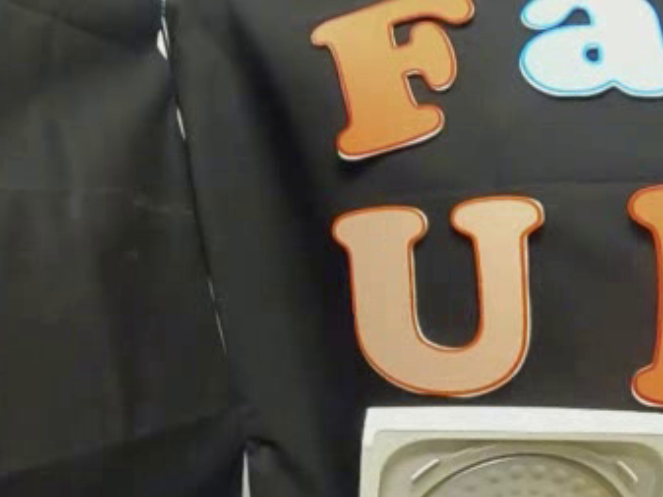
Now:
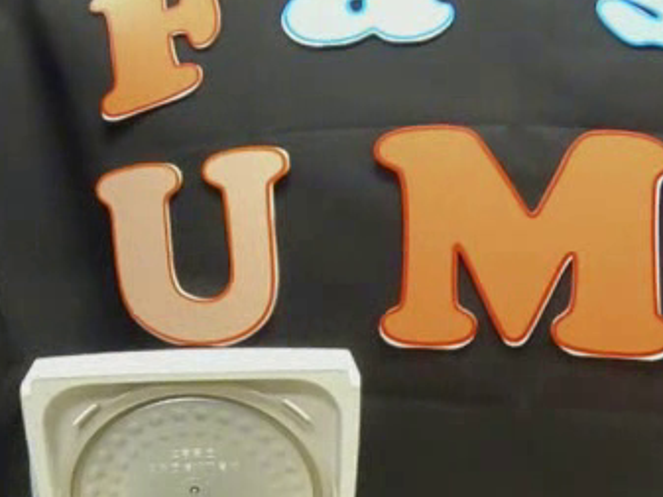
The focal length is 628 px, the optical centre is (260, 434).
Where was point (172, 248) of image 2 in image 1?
[415, 295]
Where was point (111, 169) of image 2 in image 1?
[350, 210]
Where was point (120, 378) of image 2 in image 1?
[462, 433]
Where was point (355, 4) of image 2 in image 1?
[591, 54]
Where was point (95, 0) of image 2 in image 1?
[316, 33]
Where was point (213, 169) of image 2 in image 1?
[463, 217]
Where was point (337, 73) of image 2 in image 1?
[580, 124]
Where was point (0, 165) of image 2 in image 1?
[226, 200]
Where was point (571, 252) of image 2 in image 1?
out of view
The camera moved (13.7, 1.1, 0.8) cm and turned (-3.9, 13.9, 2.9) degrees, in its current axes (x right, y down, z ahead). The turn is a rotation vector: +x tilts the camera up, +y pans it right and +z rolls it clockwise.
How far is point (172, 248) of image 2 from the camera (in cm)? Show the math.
Same point in image 1: (415, 295)
Lens distortion: too large to triangulate
Depth by eye ≈ 91.2 cm
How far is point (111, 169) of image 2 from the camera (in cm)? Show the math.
Same point in image 1: (350, 210)
Lens distortion: too large to triangulate
Depth by eye ≈ 92.4 cm
